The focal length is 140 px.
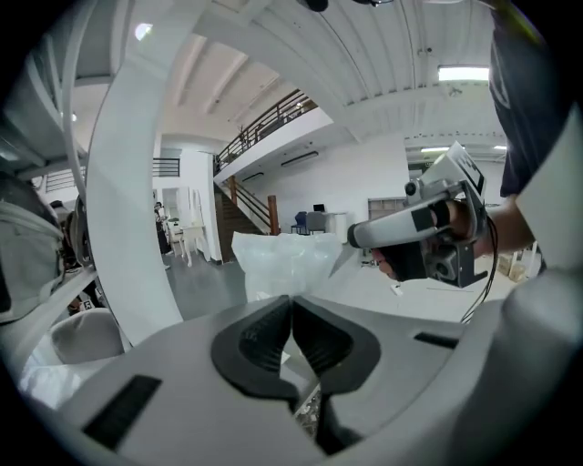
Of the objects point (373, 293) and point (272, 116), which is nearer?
point (373, 293)

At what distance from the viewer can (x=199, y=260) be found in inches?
101.87

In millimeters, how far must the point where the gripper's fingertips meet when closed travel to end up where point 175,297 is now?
1973

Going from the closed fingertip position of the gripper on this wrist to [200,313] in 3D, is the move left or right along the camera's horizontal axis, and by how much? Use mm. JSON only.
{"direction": "left", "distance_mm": 862}

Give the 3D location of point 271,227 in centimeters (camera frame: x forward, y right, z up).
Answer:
(336.3, -47.0, 7.4)

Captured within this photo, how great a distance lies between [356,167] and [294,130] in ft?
5.378

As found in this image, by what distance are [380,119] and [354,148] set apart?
0.917 metres

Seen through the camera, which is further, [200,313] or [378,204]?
[378,204]

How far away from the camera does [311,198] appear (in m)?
3.780

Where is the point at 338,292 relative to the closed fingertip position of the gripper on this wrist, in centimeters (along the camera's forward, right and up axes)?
(155.7, 63.1, -76.3)

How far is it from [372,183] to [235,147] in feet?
14.609

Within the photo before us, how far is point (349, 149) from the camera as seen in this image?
289.8 centimetres

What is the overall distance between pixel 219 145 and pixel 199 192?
4.786 metres

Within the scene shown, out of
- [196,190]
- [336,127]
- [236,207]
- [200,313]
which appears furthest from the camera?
[236,207]

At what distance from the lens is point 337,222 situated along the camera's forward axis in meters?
3.008

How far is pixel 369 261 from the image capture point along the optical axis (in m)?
2.465

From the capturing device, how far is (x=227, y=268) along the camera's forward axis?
2178 mm

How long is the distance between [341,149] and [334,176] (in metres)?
0.691

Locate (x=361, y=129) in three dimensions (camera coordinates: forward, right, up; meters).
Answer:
(2.262, 1.467, 2.095)

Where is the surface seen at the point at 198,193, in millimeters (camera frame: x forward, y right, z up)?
(2465, -1887, 775)

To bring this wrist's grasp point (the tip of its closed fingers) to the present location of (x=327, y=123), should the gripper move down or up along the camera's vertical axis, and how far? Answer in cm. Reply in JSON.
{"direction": "up", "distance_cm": 194.0}

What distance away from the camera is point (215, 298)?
1319 millimetres

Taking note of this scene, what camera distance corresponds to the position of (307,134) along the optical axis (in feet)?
7.668

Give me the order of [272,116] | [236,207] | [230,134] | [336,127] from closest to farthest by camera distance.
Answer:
1. [336,127]
2. [272,116]
3. [236,207]
4. [230,134]

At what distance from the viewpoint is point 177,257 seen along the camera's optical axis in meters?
2.833

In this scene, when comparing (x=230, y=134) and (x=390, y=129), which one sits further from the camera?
(x=230, y=134)

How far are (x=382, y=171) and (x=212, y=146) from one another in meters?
6.934
